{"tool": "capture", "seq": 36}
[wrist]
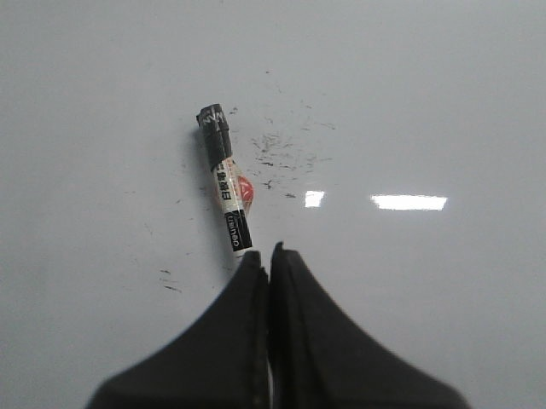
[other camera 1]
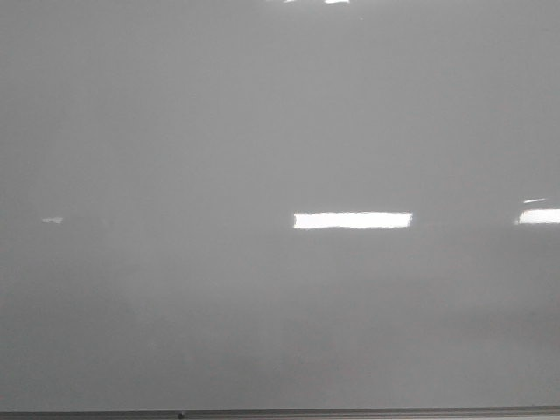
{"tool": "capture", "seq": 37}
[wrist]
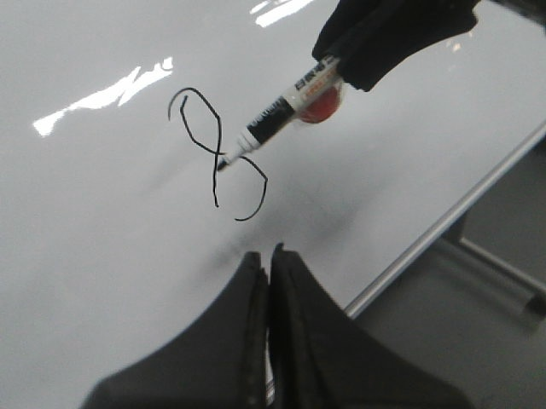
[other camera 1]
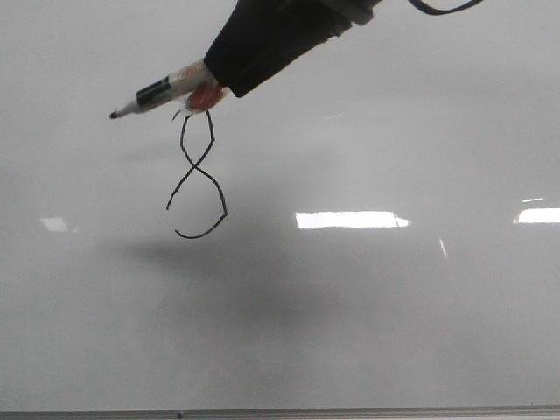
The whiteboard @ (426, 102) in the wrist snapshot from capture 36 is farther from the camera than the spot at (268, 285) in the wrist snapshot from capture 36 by 214 mm.
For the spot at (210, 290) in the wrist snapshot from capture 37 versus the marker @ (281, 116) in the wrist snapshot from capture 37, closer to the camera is the marker @ (281, 116) in the wrist snapshot from capture 37.
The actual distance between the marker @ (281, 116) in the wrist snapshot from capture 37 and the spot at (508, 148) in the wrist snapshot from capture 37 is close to 427 mm.
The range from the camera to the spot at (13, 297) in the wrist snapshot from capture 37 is 287 mm.
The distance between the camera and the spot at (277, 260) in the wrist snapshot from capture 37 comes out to 115 mm.
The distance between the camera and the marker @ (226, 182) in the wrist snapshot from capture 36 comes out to 298 mm.
